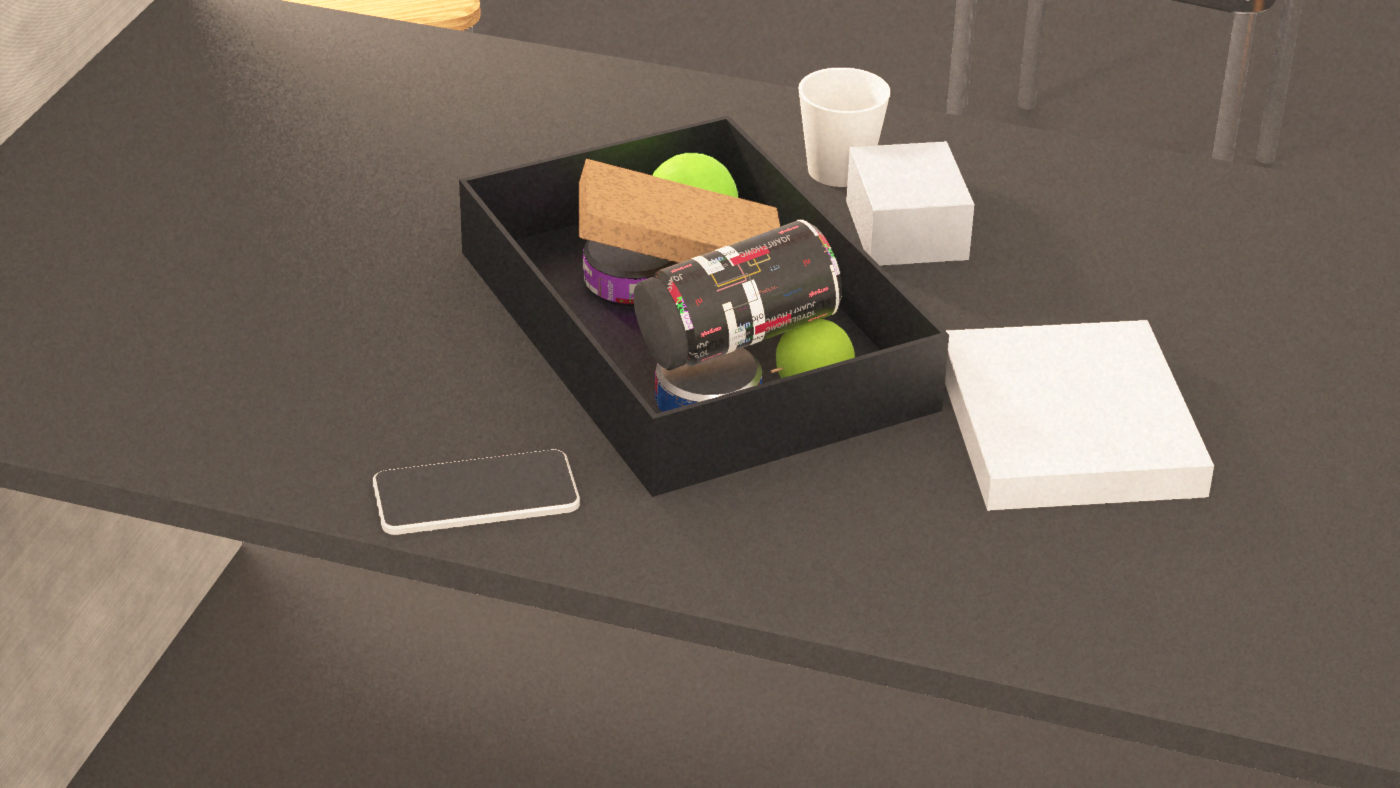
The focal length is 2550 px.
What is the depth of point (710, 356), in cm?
199.0
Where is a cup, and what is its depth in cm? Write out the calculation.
Location: (840, 119)
Edges: (844, 68), (844, 186)
Size in pixels = 186 - 68 = 118 px
Real size: about 11.1 cm
Depth = focal length * real size / size in pixels = 2550 * 11.1 / 118 = 239.9 cm
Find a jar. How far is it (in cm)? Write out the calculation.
Location: (738, 295)
Edges: (641, 330), (835, 260)
Size in pixels = sqrt((835 - 641)^2 + (330 - 260)^2) = 206 px
Real size: about 16.2 cm
Depth = focal length * real size / size in pixels = 2550 * 16.2 / 206 = 200.5 cm
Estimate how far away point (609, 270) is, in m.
2.149
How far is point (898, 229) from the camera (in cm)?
220.9
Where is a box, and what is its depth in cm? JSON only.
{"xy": [909, 203], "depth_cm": 220.4}
